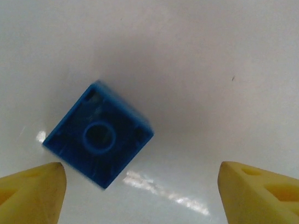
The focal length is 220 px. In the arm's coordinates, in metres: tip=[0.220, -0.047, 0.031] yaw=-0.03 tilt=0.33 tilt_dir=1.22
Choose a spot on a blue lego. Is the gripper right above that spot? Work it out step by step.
Blue lego: pixel (98, 136)
Spot straight below the gripper: (137, 156)
Gap right in the image ≈ -0.018 m
Gap up in the image ≈ 0.018 m
Image right, in the arm's axes = (cos(yaw), sin(yaw)) = (cos(-0.03), sin(-0.03)) = (1.000, -0.030)
Image up, in the arm's axes = (-sin(yaw), cos(yaw)) = (0.030, 1.000)
Move = gap right * image right + gap up * image up = -0.018 * (1.000, -0.030) + 0.018 * (0.030, 1.000) = (-0.017, 0.019) m
New position = tip + move = (0.220, -0.047) + (-0.017, 0.019) = (0.203, -0.028) m
Length of the move = sqrt((-0.017)^2 + 0.019^2) = 0.025 m
Lined up (within 0.02 m)? 0.025 >= 0.02, so no
